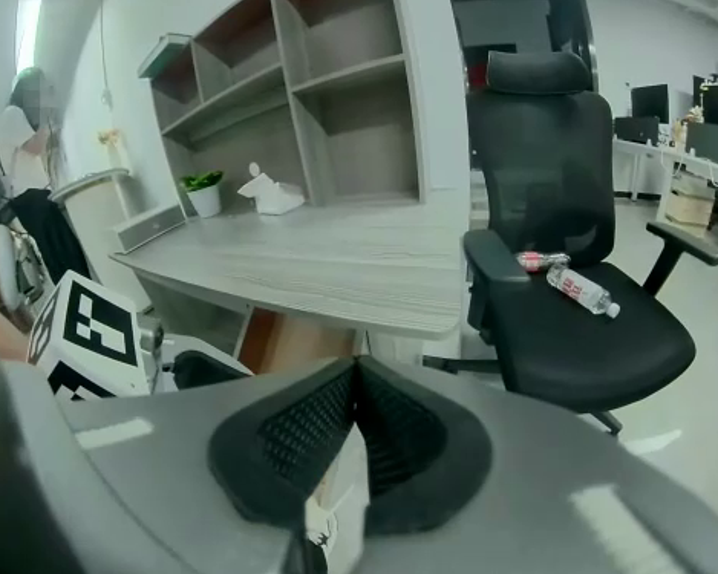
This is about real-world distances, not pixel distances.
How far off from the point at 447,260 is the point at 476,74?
3.399 meters

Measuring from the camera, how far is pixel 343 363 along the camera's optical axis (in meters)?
0.106

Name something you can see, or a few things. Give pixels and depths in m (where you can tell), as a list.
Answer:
- black office chair [576, 317]
- small plant [201, 184]: 0.597 m

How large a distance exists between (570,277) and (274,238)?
712mm

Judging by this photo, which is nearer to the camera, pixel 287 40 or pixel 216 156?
pixel 287 40

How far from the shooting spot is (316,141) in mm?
473

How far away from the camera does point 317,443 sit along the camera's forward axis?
0.088 meters

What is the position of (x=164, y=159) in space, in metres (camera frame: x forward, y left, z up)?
(0.798, 0.937, 0.562)

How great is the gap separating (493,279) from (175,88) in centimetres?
116.0

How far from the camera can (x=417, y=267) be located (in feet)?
0.785

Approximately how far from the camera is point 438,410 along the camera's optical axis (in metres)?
0.069

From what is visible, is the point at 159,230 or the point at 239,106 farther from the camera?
the point at 159,230

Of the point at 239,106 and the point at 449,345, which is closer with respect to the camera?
the point at 239,106

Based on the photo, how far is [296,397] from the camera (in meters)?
0.076

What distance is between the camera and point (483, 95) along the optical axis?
0.498 m

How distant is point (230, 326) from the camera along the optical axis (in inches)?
36.16

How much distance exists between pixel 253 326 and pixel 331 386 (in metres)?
0.296

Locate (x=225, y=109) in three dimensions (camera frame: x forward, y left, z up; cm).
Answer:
(51.7, 41.4, 52.4)
